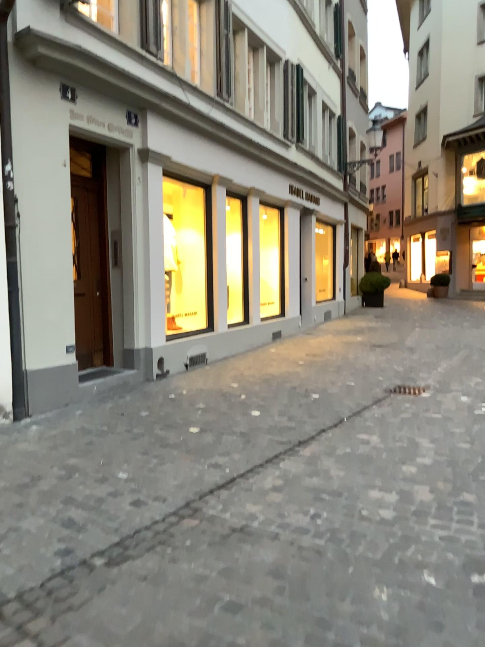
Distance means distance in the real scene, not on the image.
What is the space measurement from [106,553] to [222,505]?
28.9 inches

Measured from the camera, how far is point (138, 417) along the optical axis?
190 inches

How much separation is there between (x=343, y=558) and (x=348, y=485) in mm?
871

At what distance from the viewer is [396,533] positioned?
8.69ft

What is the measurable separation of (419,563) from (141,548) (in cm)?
130

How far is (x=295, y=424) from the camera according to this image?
4.65m

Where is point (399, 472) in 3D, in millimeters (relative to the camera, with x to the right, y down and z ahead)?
(1019, 1010, 3449)

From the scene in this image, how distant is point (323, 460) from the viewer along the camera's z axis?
12.3 ft

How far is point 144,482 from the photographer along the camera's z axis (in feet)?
11.1

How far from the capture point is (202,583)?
7.46 feet

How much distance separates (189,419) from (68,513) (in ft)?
6.16

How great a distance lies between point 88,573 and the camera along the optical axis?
2.39m

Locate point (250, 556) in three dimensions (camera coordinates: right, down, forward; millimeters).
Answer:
(40, 1117, 2488)

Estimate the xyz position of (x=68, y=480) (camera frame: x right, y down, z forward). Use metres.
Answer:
(-1.12, 1.05, 3.43)

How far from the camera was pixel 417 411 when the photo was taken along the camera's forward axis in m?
4.88

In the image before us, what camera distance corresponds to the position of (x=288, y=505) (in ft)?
9.91
